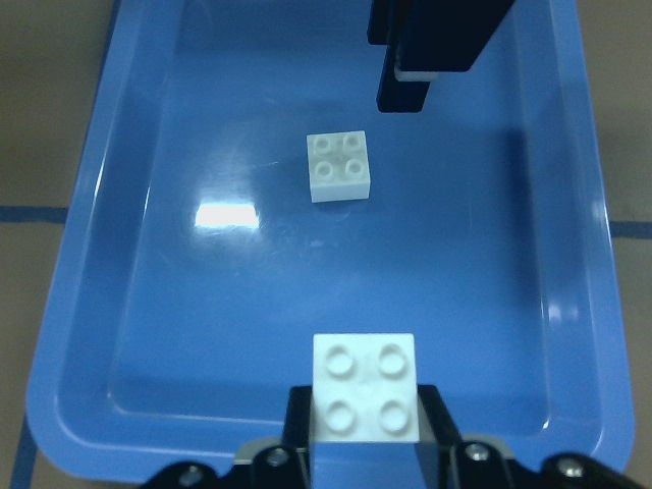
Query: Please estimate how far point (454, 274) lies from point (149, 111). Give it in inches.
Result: 7.8in
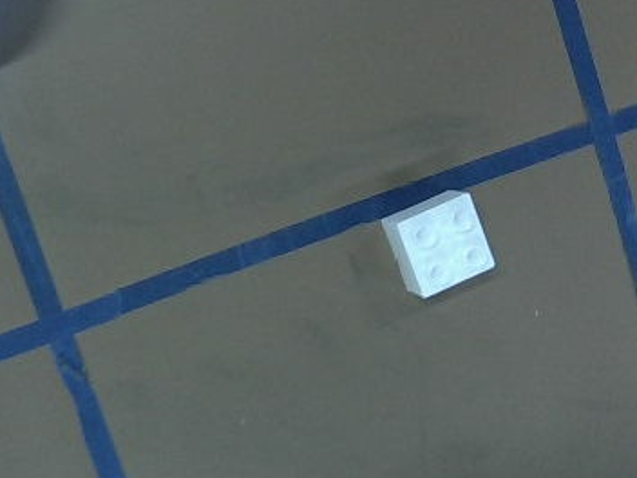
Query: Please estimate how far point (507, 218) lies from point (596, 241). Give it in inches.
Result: 1.6in
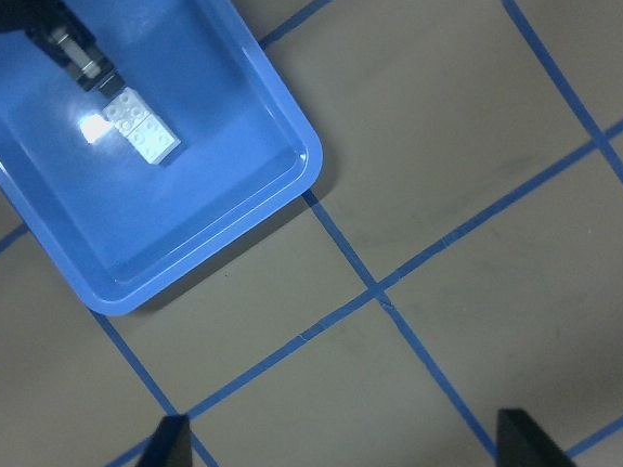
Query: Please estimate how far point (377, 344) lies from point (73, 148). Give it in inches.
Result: 13.6in
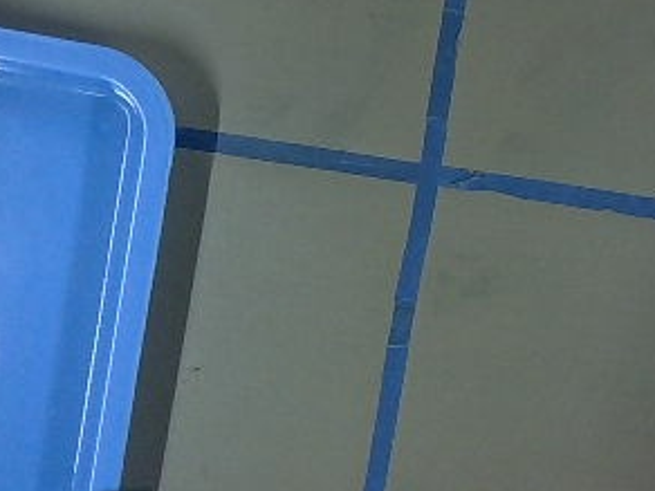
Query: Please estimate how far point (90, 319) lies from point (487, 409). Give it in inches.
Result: 7.6in
